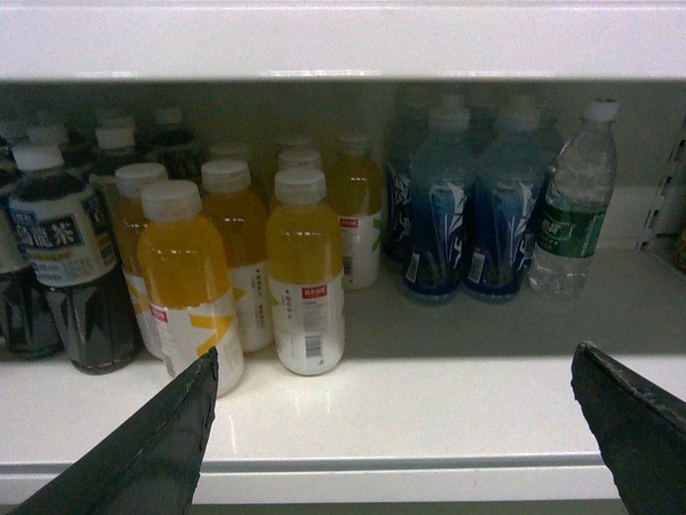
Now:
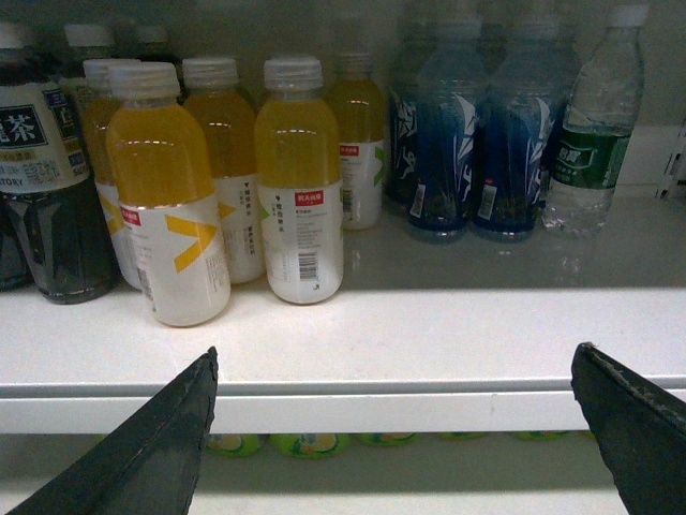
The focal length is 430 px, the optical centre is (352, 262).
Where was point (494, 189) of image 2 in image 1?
[483, 256]
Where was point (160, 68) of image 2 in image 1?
[185, 193]
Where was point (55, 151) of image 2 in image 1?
[89, 249]
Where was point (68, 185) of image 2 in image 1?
[99, 275]
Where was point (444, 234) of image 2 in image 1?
[437, 297]
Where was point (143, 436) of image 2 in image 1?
on the gripper
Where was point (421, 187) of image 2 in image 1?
[416, 255]
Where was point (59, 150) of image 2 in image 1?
[93, 247]
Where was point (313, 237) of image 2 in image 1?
[318, 323]
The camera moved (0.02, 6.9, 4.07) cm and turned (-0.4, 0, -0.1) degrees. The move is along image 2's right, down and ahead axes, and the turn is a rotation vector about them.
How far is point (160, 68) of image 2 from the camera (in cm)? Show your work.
Match in image 1: (185, 193)
Lens distortion: small
With the camera's turn undone = (185, 193) rotated by (0.4, 0, 0.1) degrees = (185, 190)
Shift in y = 190 − 68 = 122 px
Pixels from centre = 190 − 262 = -72 px
Depth = (focal length × move down − pixels from centre × move ahead) / shift = (430 × 6.9 − (-72) × 4.07) / 122 = (2967 − (-293.04)) / 122 = 3260.04 / 122 = 26.7 cm
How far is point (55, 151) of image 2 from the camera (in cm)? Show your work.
Match in image 1: (89, 249)
Lens distortion: small
With the camera's turn undone = (89, 249) rotated by (0.4, 0, 0.1) degrees = (89, 246)
Shift in y = 246 − 151 = 95 px
Pixels from centre = 246 − 262 = -16 px
Depth = (focal length × move down − pixels from centre × move ahead) / shift = (430 × 6.9 − (-16) × 4.07) / 95 = (2967 − (-65.12)) / 95 = 3032.12 / 95 = 31.9 cm
